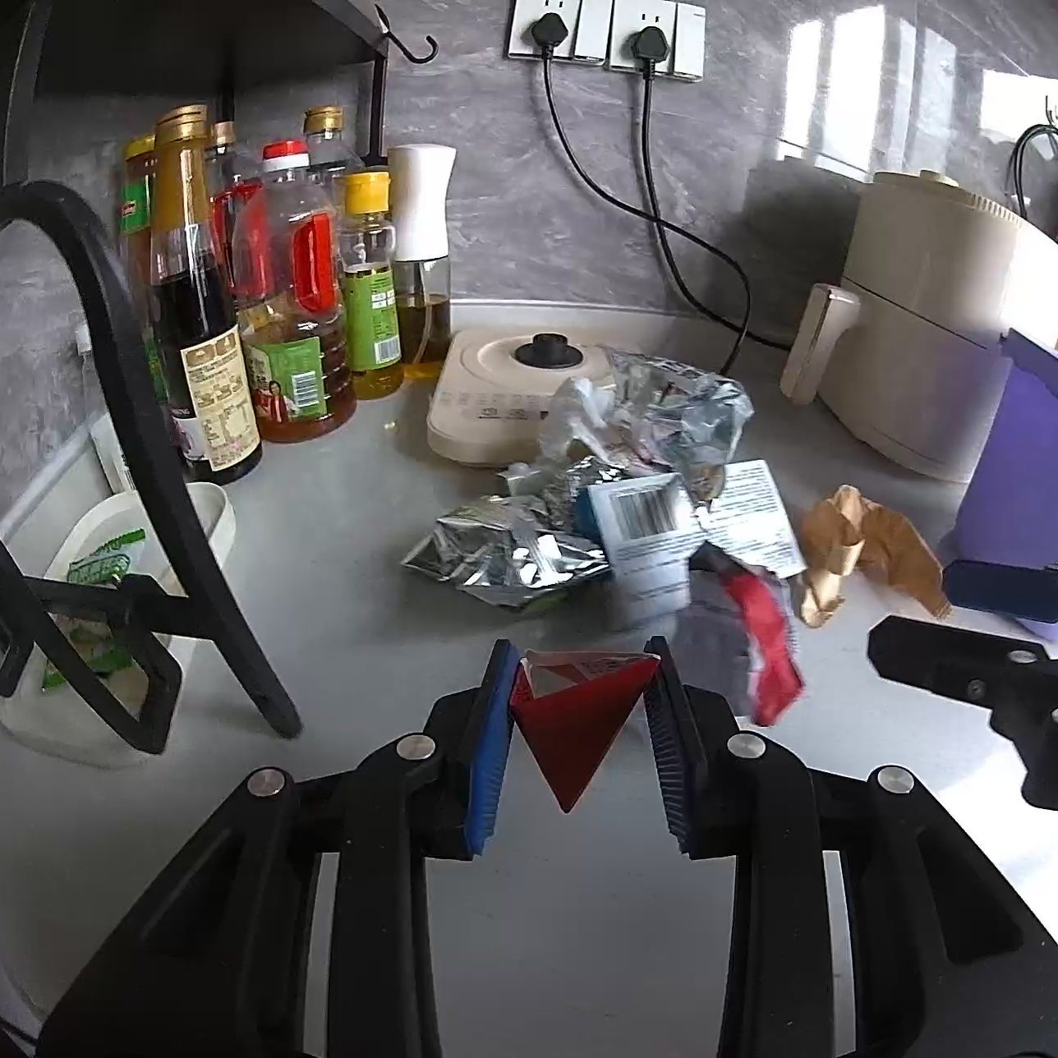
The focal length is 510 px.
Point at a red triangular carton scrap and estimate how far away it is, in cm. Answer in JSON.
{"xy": [578, 726], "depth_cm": 10.3}
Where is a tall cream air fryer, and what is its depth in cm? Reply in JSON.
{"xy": [947, 329], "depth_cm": 29.2}
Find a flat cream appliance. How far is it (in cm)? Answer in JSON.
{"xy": [494, 394], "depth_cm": 34.0}
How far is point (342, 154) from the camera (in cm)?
32.6
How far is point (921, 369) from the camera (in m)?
0.323
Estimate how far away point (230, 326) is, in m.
0.238
